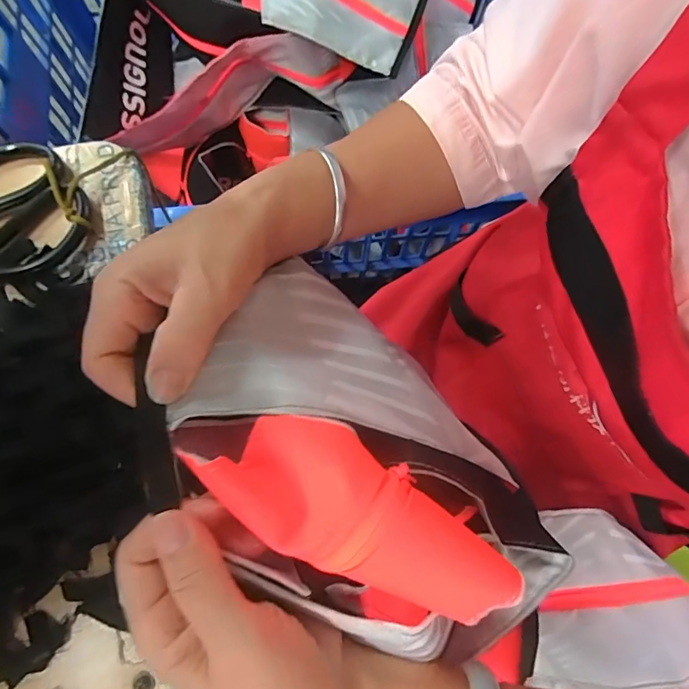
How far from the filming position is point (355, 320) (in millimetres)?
298

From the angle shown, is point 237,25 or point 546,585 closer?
point 546,585

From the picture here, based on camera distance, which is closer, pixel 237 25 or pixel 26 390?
pixel 26 390

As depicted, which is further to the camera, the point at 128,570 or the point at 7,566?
the point at 7,566

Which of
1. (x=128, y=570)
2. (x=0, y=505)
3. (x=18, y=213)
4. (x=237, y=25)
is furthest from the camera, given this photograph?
(x=237, y=25)

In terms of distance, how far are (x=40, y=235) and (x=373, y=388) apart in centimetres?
26.8

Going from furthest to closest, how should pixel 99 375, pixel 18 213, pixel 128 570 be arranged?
pixel 18 213
pixel 99 375
pixel 128 570

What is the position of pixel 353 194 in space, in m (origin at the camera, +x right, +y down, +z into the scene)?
(0.005, -0.092, 0.293)

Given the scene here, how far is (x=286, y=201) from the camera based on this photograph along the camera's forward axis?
10.34 inches

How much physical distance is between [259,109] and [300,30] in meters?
0.158

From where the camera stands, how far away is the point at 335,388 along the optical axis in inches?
9.25

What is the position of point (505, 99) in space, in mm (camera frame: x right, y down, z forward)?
(94, -141, 278)

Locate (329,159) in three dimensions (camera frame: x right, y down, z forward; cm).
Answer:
(-0.9, -11.0, 28.4)

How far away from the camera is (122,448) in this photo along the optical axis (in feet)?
0.971

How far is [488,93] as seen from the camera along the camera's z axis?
286 millimetres

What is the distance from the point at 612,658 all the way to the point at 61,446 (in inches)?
16.15

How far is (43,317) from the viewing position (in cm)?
30.9

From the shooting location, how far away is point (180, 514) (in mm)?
179

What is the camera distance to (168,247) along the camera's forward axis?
216 millimetres

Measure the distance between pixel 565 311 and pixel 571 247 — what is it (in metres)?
0.040

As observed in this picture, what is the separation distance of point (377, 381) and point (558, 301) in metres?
0.129

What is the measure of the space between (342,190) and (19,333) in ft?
0.751

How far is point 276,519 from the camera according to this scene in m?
0.183
